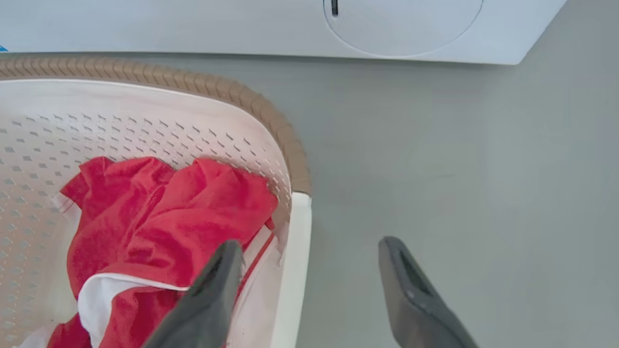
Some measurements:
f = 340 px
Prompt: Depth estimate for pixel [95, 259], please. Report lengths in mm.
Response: It's about 288 mm away.

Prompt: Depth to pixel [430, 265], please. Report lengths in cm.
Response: It's about 28.7 cm away.

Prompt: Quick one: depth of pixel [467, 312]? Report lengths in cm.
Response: Its depth is about 27.4 cm.

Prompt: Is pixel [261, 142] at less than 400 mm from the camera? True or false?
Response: True.

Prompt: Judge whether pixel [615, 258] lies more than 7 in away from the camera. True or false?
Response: True.

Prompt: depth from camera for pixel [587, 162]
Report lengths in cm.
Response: 28.9 cm, roughly.

